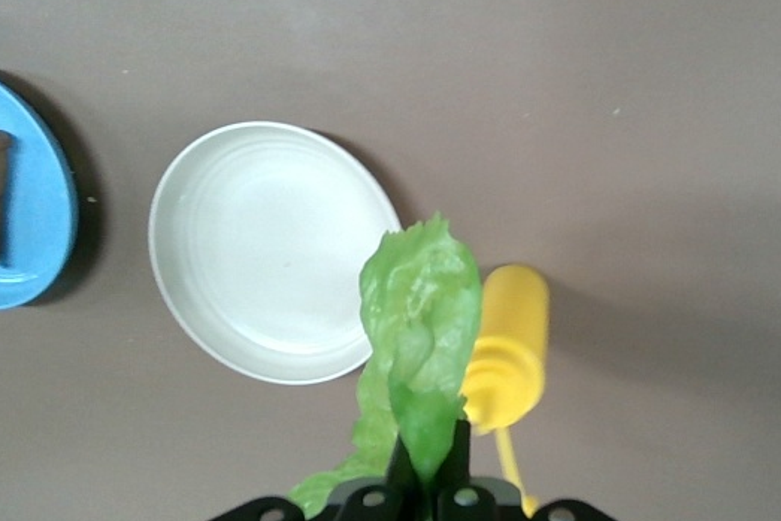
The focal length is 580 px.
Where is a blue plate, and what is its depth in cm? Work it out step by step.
Position in the image: (39, 214)
Edge pixels: (35, 115), (35, 297)
Size in pixels = 297 − 115 = 182 px
Physical size ≈ 14.5 cm
Distance = focal length × physical size ÷ size in pixels = 580 × 14.5 ÷ 182 = 46.2 cm
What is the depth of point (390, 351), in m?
0.139
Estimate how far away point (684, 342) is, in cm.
40.9
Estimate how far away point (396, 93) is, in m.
0.397
